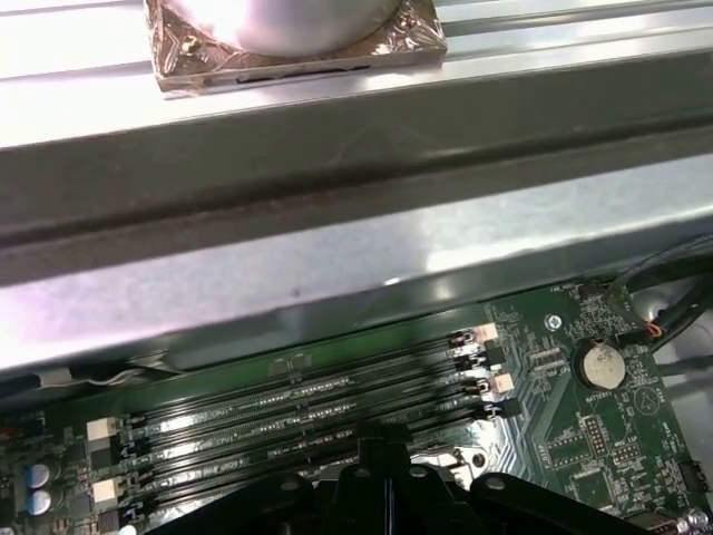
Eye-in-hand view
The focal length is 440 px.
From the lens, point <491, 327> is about 18 cm away.
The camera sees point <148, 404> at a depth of 17 cm.
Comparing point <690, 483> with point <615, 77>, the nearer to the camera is point <615, 77>.
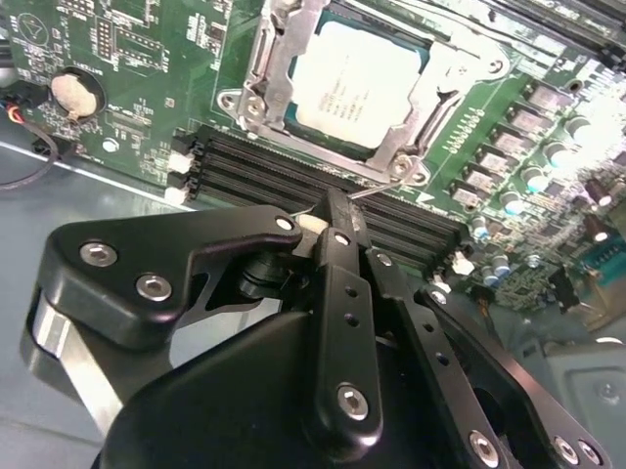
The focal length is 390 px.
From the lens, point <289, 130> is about 17 cm away.
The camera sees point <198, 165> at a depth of 18 cm.
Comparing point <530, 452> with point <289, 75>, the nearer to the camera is point <530, 452>.
